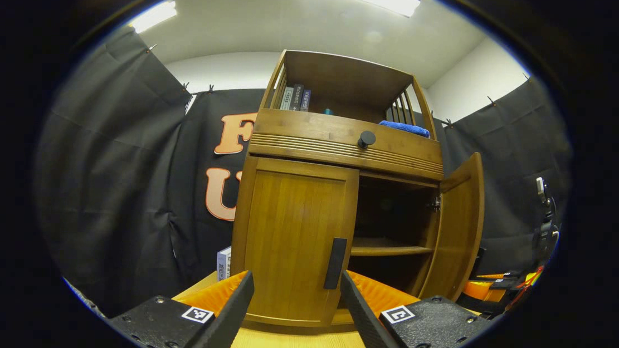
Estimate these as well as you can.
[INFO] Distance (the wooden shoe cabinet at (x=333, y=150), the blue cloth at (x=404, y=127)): 261 mm.
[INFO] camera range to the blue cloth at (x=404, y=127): 475 mm.
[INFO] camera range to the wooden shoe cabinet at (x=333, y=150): 418 mm.
